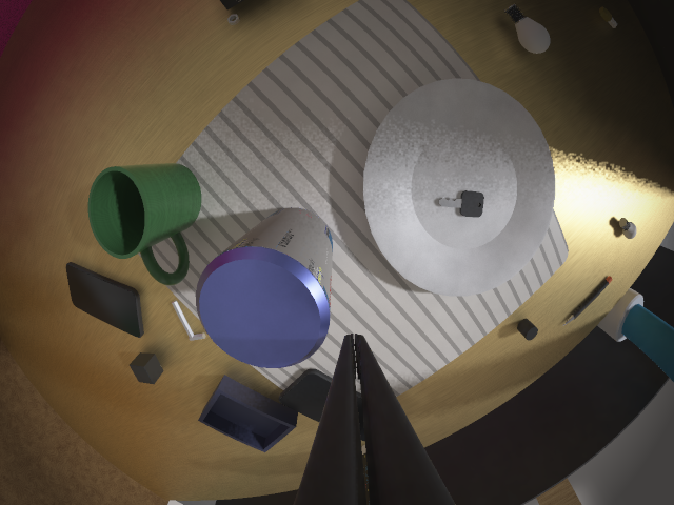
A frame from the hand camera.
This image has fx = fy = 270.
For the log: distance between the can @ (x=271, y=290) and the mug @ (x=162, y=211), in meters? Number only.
0.114

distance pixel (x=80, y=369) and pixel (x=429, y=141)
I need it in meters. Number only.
0.626

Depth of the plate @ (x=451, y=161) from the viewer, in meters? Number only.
0.207

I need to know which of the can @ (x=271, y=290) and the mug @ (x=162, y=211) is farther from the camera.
mug

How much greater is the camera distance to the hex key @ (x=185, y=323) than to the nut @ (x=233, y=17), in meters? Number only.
0.089

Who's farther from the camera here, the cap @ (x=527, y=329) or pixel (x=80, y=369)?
pixel (x=80, y=369)

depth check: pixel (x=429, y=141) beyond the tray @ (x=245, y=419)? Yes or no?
no

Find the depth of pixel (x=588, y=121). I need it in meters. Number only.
0.189

